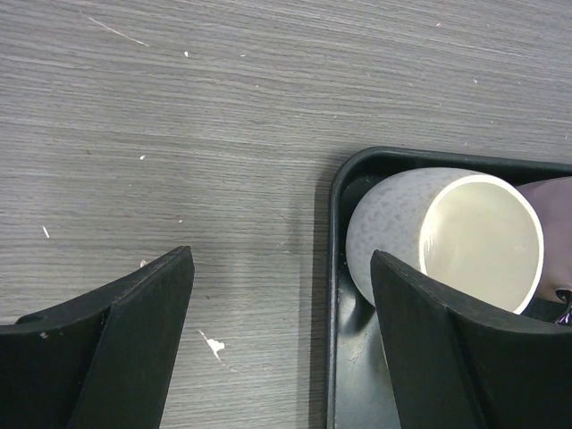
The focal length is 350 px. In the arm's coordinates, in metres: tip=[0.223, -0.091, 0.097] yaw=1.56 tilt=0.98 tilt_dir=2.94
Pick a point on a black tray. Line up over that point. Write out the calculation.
Black tray: pixel (360, 401)
Going straight down, the gripper lands at: (247, 250)
Gap right in the image ≈ 0.082 m
Gap up in the image ≈ -0.107 m
Image right, in the arm's axes = (cos(yaw), sin(yaw)) = (cos(1.56), sin(1.56)) = (0.011, 1.000)
Image up, in the arm's axes = (-sin(yaw), cos(yaw)) = (-1.000, 0.011)
Move = gap right * image right + gap up * image up = 0.082 * (0.011, 1.000) + (-0.107) * (-1.000, 0.011) = (0.108, 0.081) m
Target = tip + move = (0.223, -0.091) + (0.108, 0.081) = (0.331, -0.010) m
Length of the move = sqrt(0.108^2 + 0.081^2) = 0.135 m
Already lined up (within 0.02 m)? 0.135 >= 0.02, so no
